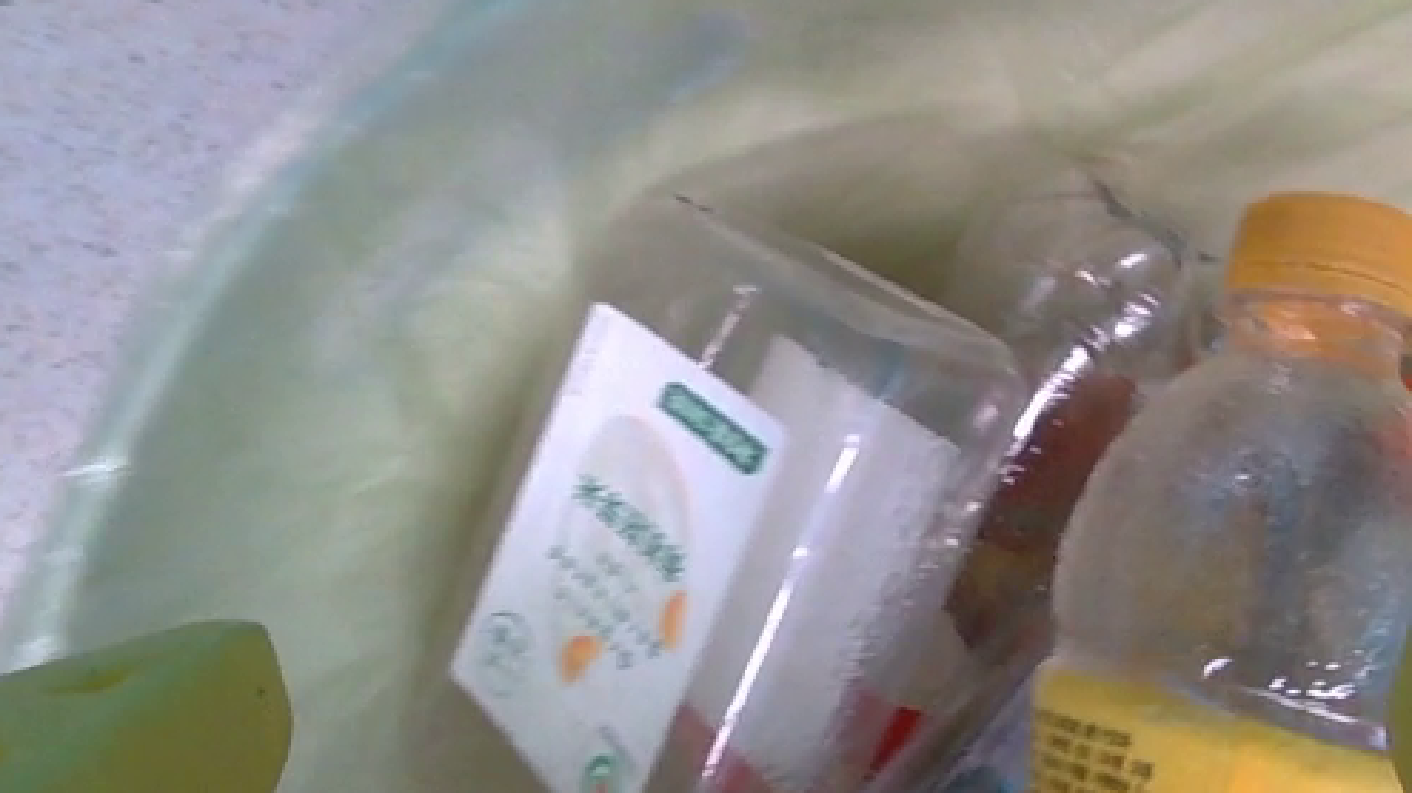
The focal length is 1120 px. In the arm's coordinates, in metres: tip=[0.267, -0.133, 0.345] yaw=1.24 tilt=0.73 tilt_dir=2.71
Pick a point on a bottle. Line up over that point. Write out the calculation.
Bottle: at (1279, 517)
Where the gripper would land: (778, 618)
Error right in the picture ≈ 0.067 m
Error up in the picture ≈ 0.015 m
Picture right, in the arm's axes = (cos(yaw), sin(yaw)) = (cos(1.24), sin(1.24)) = (0.325, 0.946)
Picture up, in the arm's axes = (-sin(yaw), cos(yaw)) = (-0.946, 0.325)
Move = error right × picture right + error up × picture up = 0.067 × (0.325, 0.946) + 0.015 × (-0.946, 0.325) = (0.008, 0.068) m
Target = tip + move = (0.267, -0.133) + (0.008, 0.068) = (0.275, -0.065) m
Length of the move = √(0.008² + 0.068²) = 0.068 m
Lined up before moving (within 0.02 m)? 0.068 ≥ 0.02, so no
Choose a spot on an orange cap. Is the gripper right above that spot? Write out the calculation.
Orange cap: at (1305, 241)
Where the gripper would land: (778, 618)
Error right in the picture ≈ 0.082 m
Error up in the picture ≈ 0.057 m
Picture right, in the arm's axes = (cos(yaw), sin(yaw)) = (cos(1.24), sin(1.24)) = (0.325, 0.946)
Picture up, in the arm's axes = (-sin(yaw), cos(yaw)) = (-0.946, 0.325)
Move = error right × picture right + error up × picture up = 0.082 × (0.325, 0.946) + 0.057 × (-0.946, 0.325) = (-0.027, 0.096) m
Target = tip + move = (0.267, -0.133) + (-0.027, 0.096) = (0.240, -0.037) m
Length of the move = √((-0.027)² + 0.096²) = 0.100 m
Lined up (within 0.02 m)? 0.100 ≥ 0.02, so no
